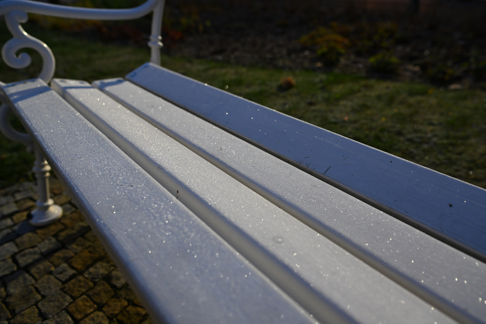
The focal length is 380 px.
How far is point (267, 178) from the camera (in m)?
0.757
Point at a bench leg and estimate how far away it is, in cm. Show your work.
Location: (44, 199)
Opposite edges: (36, 146), (46, 224)
Size in the image = √((46 − 36)² + (224 − 146)²) = 79 px
Physical size ≈ 28.4 cm
Distance = focal length × physical size ÷ size in the image = 380 × 28.4 ÷ 79 = 136.6 cm
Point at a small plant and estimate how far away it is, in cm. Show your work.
Location: (326, 44)
Opposite edges: (303, 35), (345, 51)
Size in the image = √((345 − 303)² + (51 − 35)²) = 45 px
Physical size ≈ 40.4 cm
Distance = focal length × physical size ÷ size in the image = 380 × 40.4 ÷ 45 = 341.2 cm
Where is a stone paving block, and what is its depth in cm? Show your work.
Location: (23, 299)
Opposite edges: (8, 305), (37, 293)
Size in the image = √((37 − 8)² + (305 − 293)²) = 31 px
Physical size ≈ 9.1 cm
Distance = focal length × physical size ÷ size in the image = 380 × 9.1 ÷ 31 = 111.5 cm
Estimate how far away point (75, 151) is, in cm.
81.6
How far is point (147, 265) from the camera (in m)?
0.598
